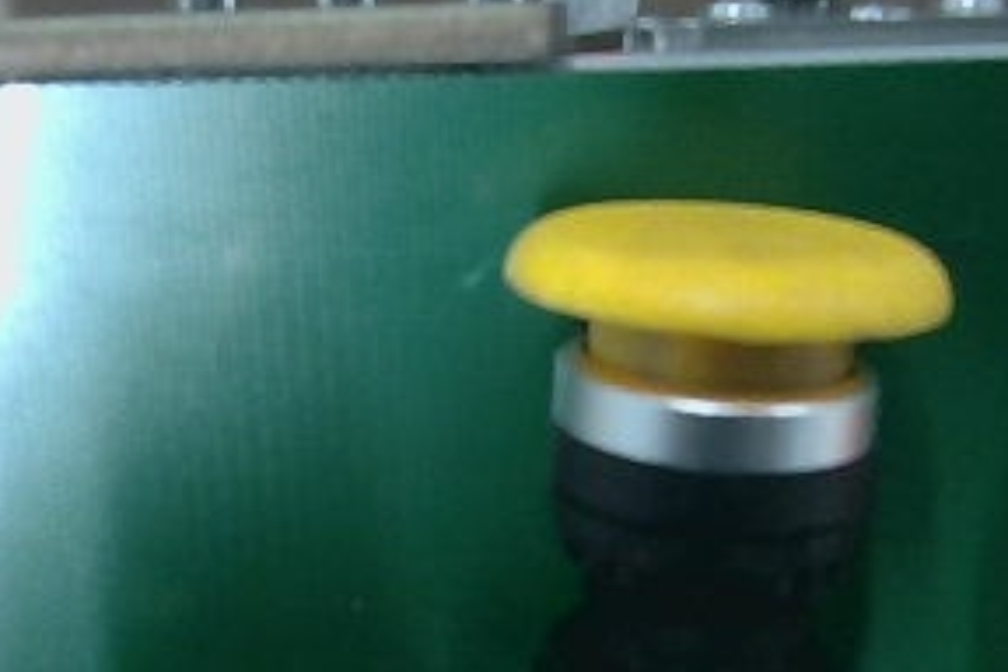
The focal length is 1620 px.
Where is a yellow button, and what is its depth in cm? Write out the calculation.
Location: (673, 267)
Opposite edges: (514, 251), (949, 294)
Size in the image = √((949 − 514)² + (294 − 251)²) = 437 px
True size ≈ 4.0 cm
Distance from the camera = focal length × true size ÷ size in the image = 1620 × 4.0 ÷ 437 = 14.8 cm
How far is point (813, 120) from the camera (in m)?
0.160
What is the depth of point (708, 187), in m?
0.160
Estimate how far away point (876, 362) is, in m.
0.166
